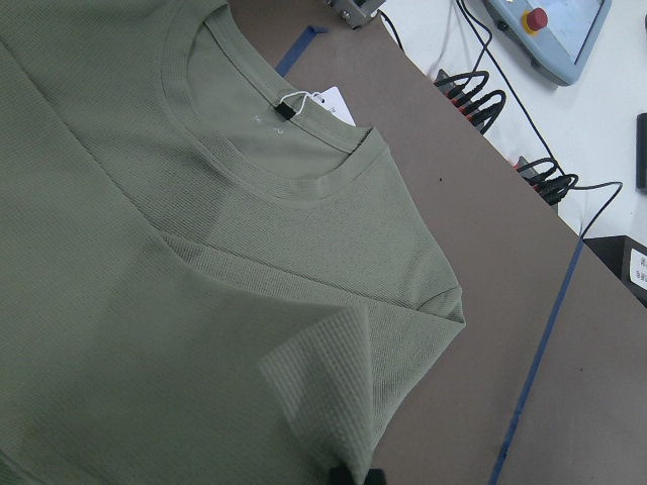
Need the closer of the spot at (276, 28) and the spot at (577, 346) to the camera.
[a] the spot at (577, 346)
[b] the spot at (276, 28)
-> b
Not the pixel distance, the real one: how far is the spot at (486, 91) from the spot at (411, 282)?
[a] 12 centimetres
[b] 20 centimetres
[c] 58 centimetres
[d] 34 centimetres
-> d
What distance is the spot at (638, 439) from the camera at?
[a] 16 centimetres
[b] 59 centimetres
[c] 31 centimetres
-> b
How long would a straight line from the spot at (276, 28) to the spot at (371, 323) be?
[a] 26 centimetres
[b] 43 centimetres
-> a
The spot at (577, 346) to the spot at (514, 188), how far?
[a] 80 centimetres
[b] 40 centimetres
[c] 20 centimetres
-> c
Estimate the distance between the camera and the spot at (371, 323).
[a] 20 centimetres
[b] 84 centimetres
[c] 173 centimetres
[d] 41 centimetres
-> d
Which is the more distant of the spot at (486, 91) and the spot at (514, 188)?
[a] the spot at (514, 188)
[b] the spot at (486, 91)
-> b
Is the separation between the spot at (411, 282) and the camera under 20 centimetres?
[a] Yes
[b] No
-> b
